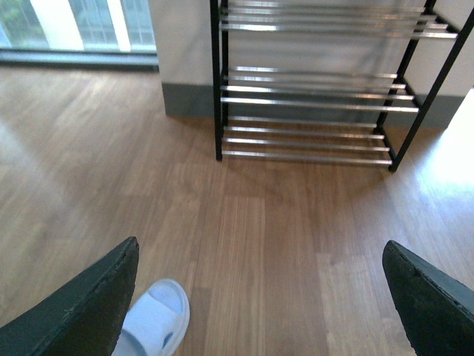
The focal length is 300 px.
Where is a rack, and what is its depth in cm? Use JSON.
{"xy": [250, 136], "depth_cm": 94.3}
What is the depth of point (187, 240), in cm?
66.3
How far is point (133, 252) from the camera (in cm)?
9.2
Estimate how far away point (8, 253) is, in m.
0.63
